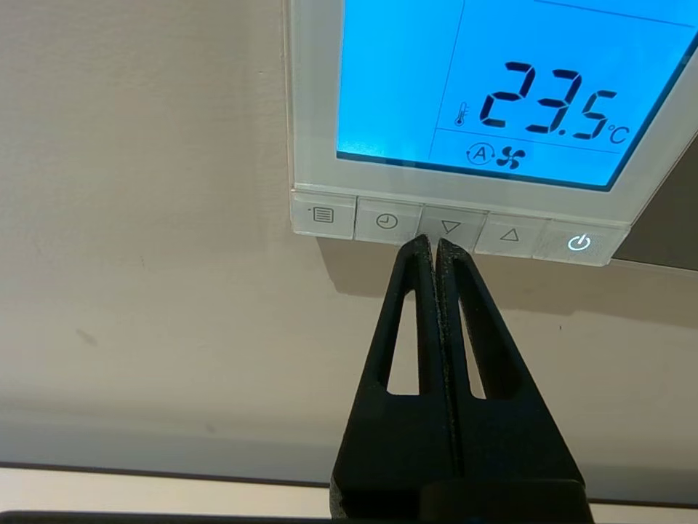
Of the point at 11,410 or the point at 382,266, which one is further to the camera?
the point at 11,410

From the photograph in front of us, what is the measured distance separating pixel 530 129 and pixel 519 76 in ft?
0.041

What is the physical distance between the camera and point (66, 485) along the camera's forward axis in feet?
0.816

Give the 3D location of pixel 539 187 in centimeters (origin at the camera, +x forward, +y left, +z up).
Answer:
(11.0, -4.6, 1.8)

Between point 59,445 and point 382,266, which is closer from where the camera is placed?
point 382,266

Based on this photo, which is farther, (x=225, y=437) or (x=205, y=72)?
(x=225, y=437)

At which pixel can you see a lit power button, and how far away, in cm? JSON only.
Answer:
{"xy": [579, 243], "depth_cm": 12.0}

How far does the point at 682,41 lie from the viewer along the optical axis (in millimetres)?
83

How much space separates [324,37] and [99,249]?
0.115 meters

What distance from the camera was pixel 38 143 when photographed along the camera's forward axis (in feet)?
0.445

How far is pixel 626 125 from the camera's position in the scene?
9.6 cm

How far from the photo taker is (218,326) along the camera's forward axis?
7.60 inches

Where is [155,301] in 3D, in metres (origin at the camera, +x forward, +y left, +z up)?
(0.184, 0.072, -0.015)

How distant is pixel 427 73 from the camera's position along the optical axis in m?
0.093

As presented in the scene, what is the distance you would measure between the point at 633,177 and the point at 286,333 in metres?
0.136

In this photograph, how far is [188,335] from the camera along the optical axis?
199mm

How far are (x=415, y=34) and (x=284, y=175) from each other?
0.059 m

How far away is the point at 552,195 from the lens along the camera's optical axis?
111 millimetres
